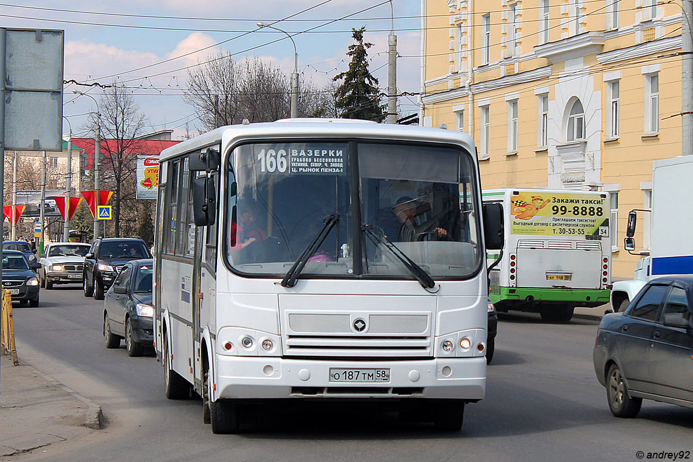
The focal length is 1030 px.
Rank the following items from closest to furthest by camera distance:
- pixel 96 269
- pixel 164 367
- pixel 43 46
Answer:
pixel 43 46
pixel 164 367
pixel 96 269

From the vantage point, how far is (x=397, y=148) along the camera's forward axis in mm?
8961

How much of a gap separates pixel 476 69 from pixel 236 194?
1457 inches

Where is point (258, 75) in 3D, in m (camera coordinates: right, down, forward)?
(-5.47, -9.63, 63.78)

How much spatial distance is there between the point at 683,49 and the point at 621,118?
1335cm

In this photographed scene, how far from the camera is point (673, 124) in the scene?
107 ft

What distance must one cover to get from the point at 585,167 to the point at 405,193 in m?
29.8

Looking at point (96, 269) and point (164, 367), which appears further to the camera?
point (96, 269)

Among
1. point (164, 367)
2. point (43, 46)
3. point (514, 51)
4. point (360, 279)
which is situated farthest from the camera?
point (514, 51)

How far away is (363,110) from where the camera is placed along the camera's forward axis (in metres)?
62.2

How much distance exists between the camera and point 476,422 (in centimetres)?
997

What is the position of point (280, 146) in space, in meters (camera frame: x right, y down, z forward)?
(-0.57, -0.72, 8.82)

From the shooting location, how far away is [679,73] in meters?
32.5

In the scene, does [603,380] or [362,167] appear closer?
[362,167]

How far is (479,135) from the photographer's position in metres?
45.0

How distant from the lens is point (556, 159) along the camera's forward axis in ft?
128

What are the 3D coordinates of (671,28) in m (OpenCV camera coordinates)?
(10.38, -6.47, 32.81)

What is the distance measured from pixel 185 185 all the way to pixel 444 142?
322 centimetres

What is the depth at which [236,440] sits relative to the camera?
876 centimetres

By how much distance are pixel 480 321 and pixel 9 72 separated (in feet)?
17.0

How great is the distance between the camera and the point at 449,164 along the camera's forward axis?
9.04 meters

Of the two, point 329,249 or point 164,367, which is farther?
point 164,367

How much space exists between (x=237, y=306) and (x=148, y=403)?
372 cm
